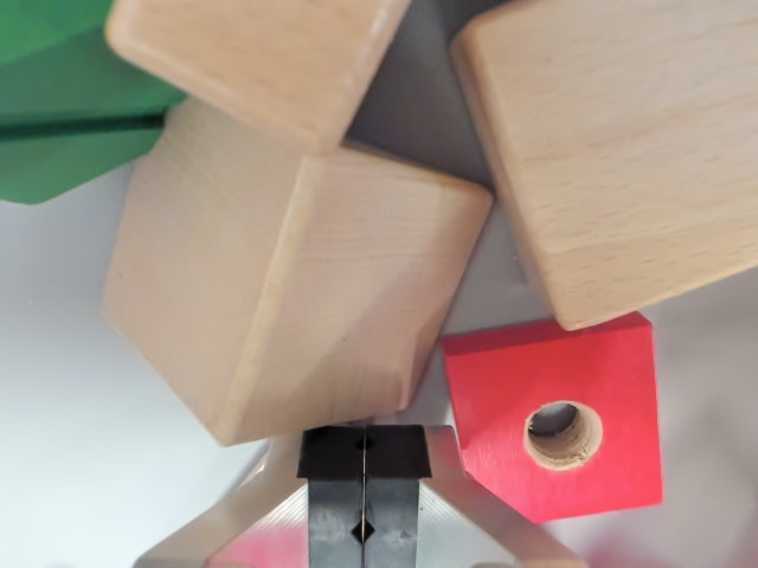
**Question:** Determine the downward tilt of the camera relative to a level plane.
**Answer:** 73 deg

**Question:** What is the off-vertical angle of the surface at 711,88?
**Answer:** 89 deg

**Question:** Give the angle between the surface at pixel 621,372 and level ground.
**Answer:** 2 deg

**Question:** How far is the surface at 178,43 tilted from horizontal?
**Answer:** 6 deg

